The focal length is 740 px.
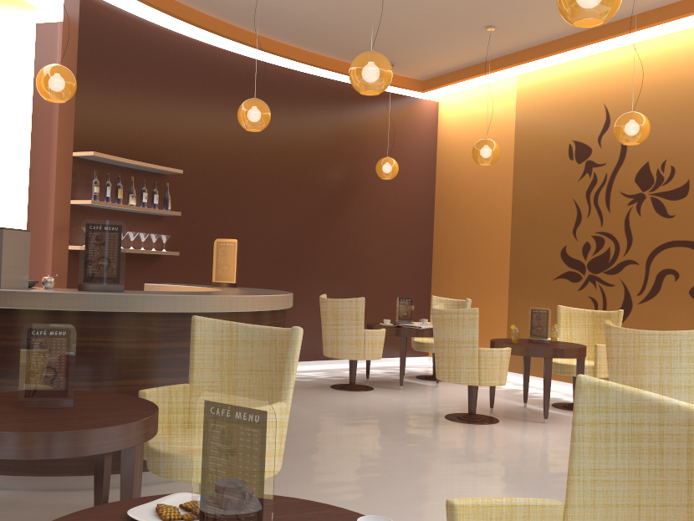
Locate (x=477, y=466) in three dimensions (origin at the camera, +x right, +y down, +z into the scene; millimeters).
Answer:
(876, 1389, 5044)

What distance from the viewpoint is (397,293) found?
34.3 ft

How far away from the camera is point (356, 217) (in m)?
10.0

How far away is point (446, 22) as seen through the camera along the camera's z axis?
805 cm

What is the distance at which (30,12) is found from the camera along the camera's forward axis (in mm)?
7254

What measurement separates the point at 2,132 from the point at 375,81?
13.1ft

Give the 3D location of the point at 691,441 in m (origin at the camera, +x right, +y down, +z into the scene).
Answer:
(0.81, 0.43, 1.78)

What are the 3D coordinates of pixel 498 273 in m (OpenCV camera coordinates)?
(1.96, 0.17, 9.70)

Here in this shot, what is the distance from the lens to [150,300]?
4121mm

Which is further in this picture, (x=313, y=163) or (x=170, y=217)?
(x=313, y=163)

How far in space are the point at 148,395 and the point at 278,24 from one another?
5827 mm

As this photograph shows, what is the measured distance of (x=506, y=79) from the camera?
9.74m

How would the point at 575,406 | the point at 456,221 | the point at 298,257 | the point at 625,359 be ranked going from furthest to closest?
1. the point at 456,221
2. the point at 298,257
3. the point at 625,359
4. the point at 575,406

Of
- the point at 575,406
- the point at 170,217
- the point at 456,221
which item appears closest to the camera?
the point at 575,406

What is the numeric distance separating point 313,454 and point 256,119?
2956mm

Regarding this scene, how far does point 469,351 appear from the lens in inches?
251

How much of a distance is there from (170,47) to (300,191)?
8.04 feet

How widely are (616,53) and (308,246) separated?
424cm

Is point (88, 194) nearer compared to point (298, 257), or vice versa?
point (88, 194)

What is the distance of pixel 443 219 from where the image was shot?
419 inches

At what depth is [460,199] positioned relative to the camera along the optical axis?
34.0 feet

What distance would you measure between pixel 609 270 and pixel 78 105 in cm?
581

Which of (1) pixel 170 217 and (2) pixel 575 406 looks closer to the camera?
(2) pixel 575 406
